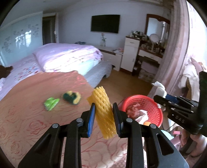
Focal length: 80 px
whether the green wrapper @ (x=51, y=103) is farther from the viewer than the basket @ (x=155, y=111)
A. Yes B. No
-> B
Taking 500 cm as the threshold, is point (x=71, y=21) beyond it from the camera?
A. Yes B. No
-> B
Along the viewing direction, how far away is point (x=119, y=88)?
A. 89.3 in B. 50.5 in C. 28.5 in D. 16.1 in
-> B
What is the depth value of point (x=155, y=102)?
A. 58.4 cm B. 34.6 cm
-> B
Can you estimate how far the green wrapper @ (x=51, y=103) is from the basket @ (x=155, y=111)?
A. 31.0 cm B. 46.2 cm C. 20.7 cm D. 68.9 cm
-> B
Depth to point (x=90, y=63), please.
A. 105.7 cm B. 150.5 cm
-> A
